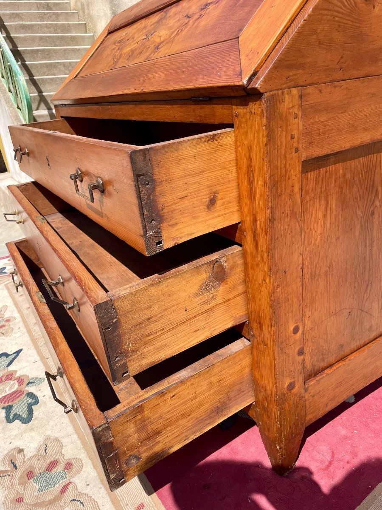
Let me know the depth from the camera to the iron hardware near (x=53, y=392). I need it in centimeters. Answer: 113.6 cm
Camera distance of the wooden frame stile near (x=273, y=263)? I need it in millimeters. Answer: 928 mm
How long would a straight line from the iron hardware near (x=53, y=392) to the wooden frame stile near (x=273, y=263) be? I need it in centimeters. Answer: 55.7 cm
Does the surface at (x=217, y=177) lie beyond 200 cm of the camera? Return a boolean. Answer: False
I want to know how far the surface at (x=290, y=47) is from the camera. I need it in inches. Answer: 32.2 in
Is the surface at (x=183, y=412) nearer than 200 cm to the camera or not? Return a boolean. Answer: True
